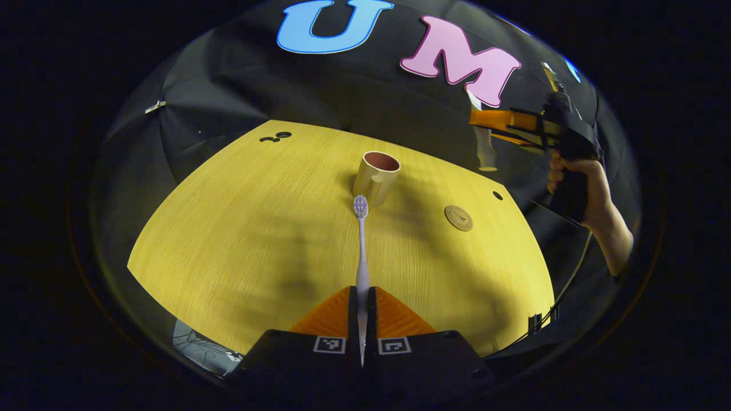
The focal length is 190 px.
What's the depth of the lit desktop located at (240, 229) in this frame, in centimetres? 24.6 cm
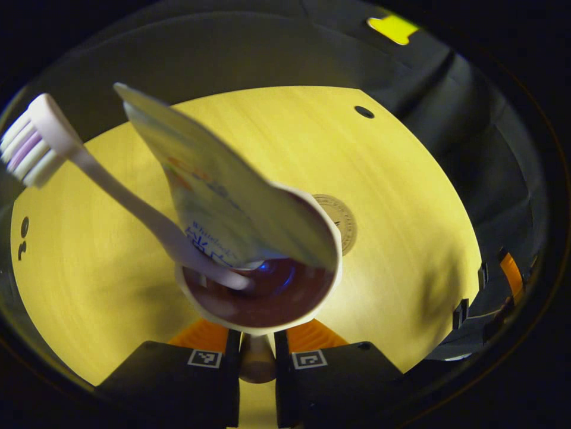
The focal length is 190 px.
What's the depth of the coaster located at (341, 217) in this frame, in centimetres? 24.4 cm
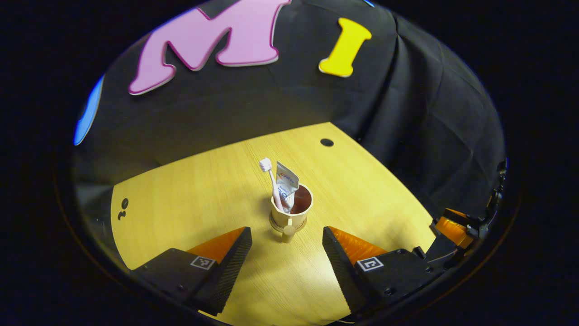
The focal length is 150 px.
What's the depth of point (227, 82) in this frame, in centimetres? 28.3 cm
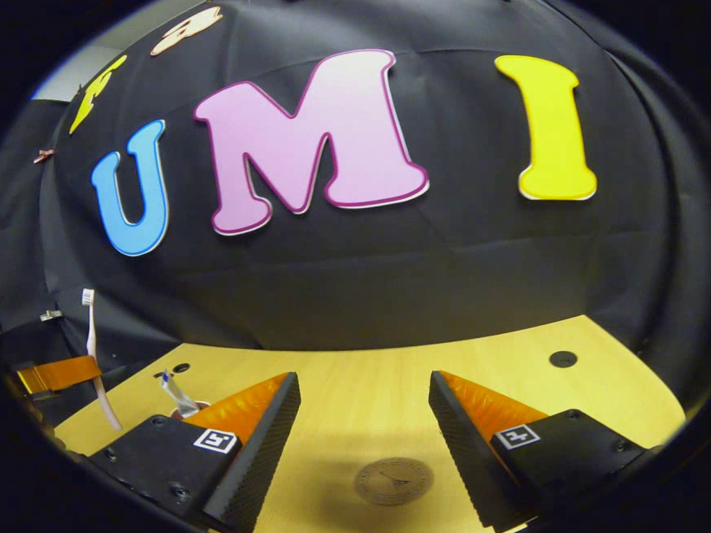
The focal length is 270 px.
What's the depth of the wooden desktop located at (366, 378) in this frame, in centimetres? 44.0 cm
